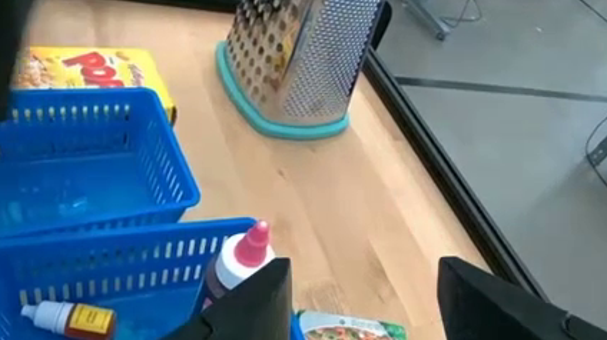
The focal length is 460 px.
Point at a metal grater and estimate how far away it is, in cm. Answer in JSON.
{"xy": [309, 30], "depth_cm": 38.1}
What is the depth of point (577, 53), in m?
3.51
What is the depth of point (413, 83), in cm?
235.9
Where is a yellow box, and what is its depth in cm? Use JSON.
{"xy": [93, 73], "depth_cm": 34.7}
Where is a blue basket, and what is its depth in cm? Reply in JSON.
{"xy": [152, 305], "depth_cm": 28.8}
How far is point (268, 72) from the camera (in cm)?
41.8
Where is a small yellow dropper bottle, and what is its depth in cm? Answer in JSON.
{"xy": [66, 319], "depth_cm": 24.9}
